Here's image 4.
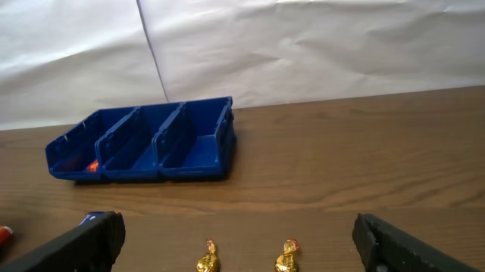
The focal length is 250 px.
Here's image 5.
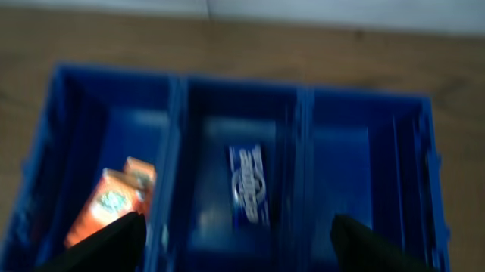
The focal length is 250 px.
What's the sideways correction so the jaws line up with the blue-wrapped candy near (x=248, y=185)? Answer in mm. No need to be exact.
5 millimeters right or so.

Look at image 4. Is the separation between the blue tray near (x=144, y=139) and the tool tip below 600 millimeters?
yes

